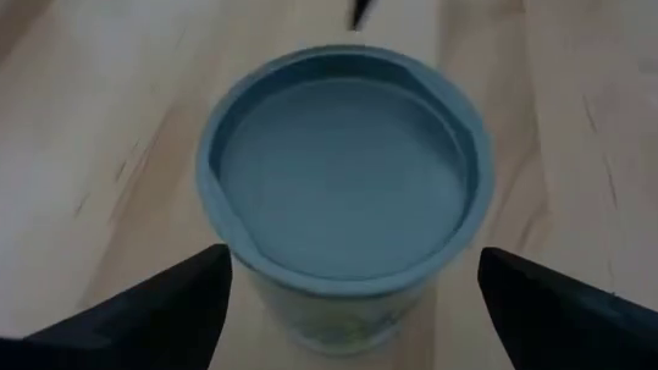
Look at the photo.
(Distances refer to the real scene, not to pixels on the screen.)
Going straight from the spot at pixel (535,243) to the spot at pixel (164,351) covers 14.9cm.
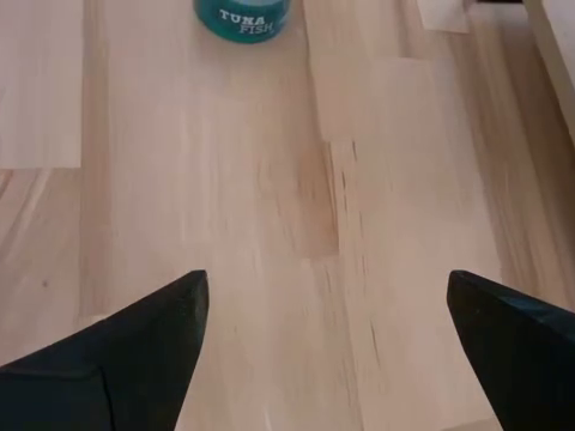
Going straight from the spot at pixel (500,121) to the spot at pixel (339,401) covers 22.6cm.
